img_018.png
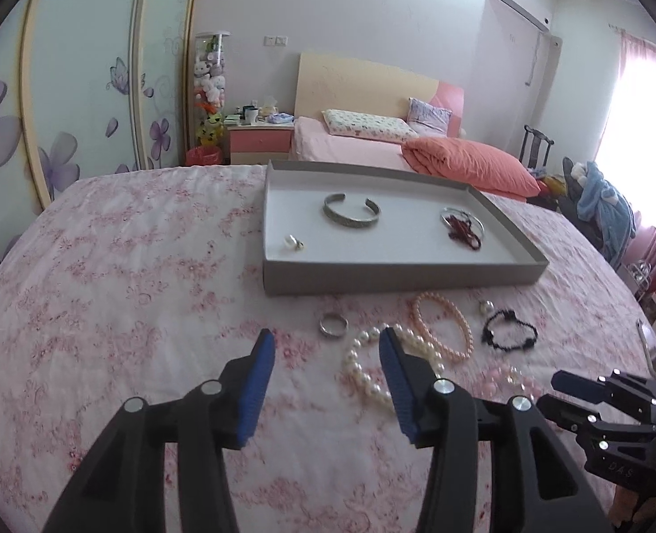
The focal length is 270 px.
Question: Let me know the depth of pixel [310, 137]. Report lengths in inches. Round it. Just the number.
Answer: 61

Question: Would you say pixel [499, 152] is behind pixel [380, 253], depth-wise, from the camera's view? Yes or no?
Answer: yes

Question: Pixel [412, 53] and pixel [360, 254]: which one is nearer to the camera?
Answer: pixel [360, 254]

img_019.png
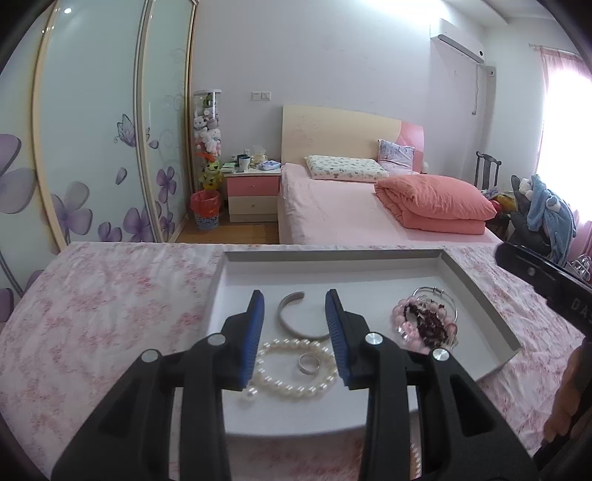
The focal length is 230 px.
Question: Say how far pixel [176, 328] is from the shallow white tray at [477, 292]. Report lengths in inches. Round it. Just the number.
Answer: 14

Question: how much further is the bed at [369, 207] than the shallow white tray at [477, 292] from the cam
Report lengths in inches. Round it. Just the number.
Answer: 42

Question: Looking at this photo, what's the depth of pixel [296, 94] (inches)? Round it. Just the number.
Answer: 69

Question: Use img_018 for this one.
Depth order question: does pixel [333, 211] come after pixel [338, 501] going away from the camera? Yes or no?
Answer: yes

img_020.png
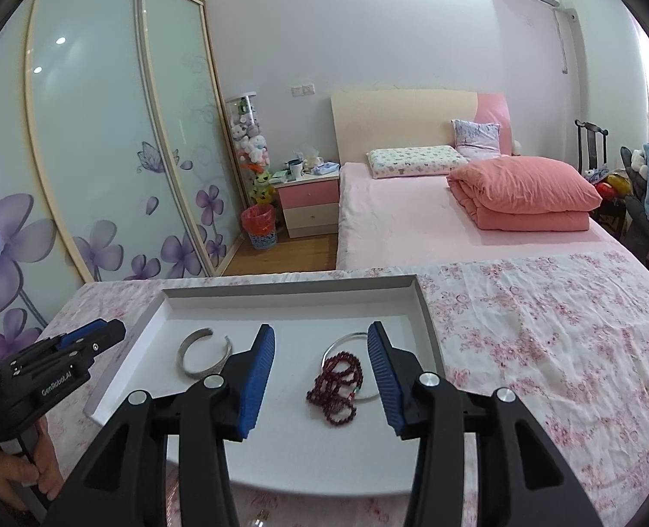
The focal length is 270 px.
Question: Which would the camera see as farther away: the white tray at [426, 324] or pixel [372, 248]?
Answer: pixel [372, 248]

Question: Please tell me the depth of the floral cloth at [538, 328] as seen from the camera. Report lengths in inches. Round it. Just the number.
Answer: 8

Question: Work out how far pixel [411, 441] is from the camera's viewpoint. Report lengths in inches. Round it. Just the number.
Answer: 6

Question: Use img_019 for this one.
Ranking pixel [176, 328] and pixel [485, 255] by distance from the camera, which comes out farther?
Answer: pixel [485, 255]

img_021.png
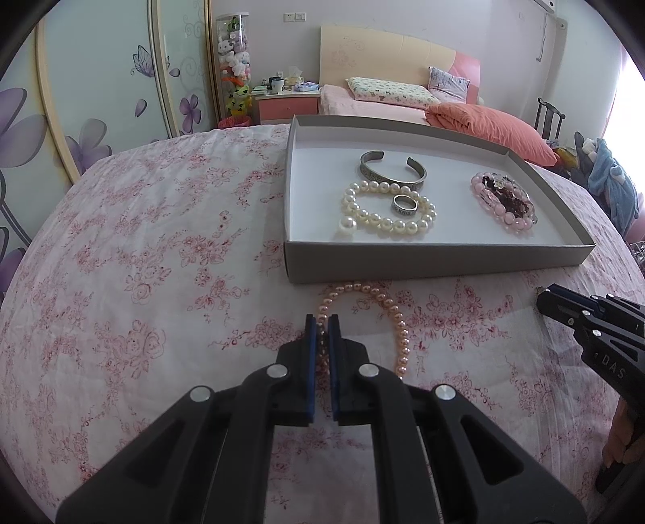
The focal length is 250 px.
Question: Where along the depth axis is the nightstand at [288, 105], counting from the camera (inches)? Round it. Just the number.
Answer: 60

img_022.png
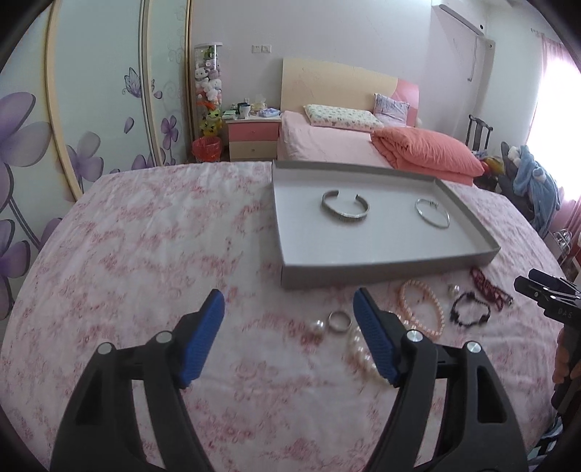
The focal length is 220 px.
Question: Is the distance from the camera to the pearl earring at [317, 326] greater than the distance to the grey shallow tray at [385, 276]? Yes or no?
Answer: no

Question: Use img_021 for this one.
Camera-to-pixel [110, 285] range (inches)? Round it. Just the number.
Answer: 5

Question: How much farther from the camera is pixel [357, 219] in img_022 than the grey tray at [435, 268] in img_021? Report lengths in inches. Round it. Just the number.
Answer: 6

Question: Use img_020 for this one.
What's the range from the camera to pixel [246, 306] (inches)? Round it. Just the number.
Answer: 12

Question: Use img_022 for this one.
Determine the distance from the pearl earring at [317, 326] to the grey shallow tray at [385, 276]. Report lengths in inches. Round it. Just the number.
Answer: 3

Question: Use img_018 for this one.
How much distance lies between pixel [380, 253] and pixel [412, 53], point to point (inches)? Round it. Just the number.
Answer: 93

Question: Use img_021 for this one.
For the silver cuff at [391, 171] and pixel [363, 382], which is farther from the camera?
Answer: silver cuff at [391, 171]

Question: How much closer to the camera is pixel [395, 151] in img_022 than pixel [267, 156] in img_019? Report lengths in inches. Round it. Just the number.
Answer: 33

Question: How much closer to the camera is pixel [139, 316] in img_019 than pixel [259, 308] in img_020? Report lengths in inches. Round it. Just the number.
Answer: 4

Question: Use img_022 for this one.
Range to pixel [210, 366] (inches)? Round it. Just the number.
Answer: 6

